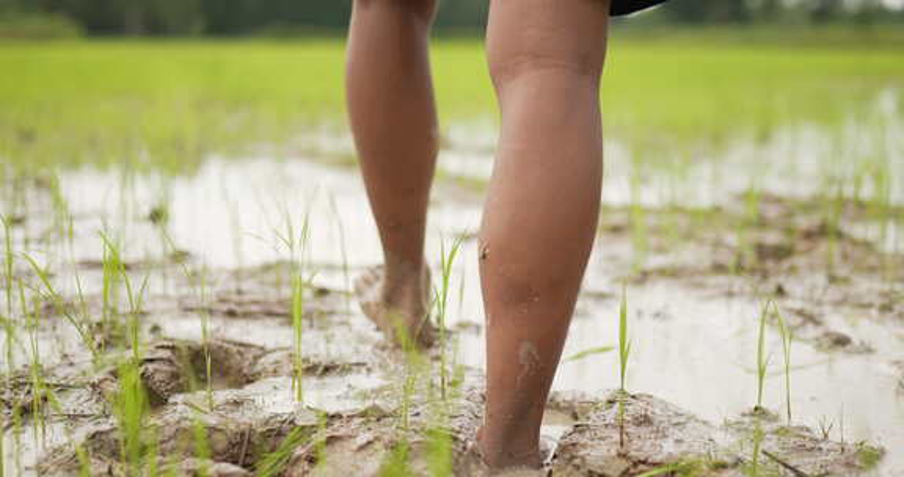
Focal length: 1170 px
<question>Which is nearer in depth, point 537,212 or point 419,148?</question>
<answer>Point 537,212</answer>
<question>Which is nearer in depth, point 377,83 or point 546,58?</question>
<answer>Point 546,58</answer>
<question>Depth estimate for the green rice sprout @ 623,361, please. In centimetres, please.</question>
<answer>Around 113 cm</answer>
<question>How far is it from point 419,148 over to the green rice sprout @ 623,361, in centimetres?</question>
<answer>Around 41 cm</answer>
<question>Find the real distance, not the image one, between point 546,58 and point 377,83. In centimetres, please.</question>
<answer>Around 35 cm</answer>
